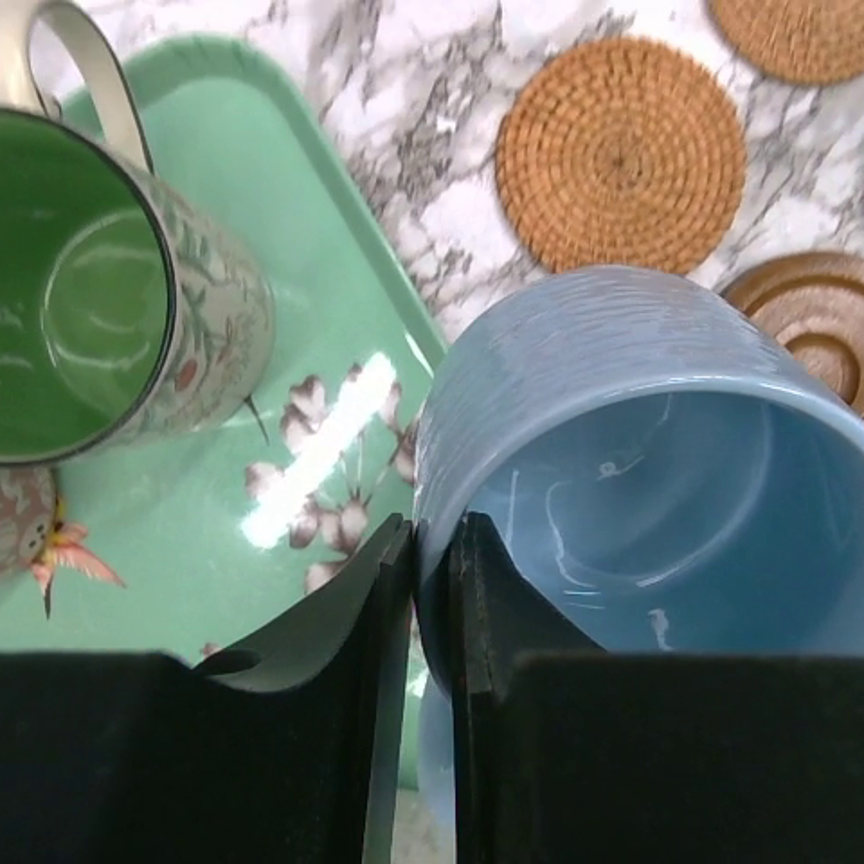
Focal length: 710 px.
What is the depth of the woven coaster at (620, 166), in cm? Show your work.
Real size ≈ 10.7 cm
Edge pixels: (497, 153), (744, 156)
Size in the image = √((744 − 497)² + (156 − 153)²) = 247 px
Depth = focal length × real size ÷ size in the image = 710 × 10.7 ÷ 247 = 30.8 cm
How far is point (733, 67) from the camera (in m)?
0.302
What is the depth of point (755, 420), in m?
0.178
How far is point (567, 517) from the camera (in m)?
0.200
